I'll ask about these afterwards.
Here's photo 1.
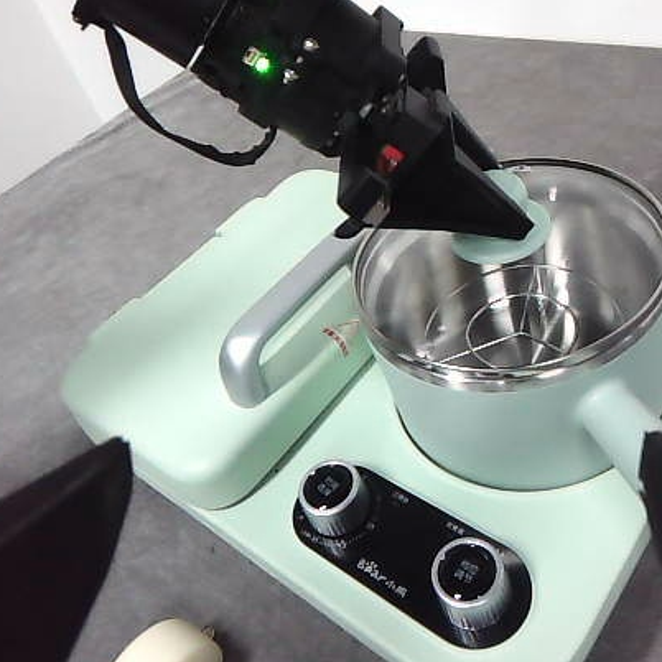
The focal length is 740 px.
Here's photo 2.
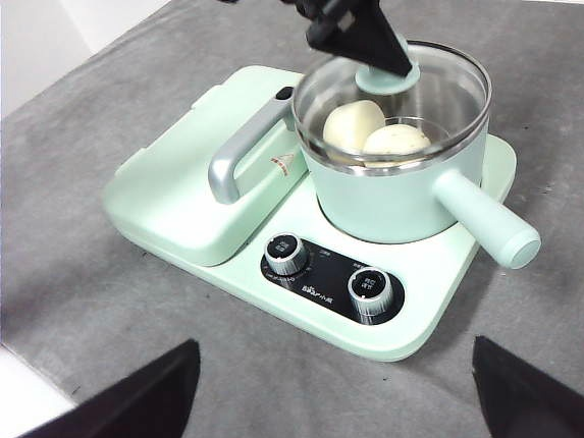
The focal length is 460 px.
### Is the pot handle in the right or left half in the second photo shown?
right

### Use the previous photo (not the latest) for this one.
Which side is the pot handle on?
right

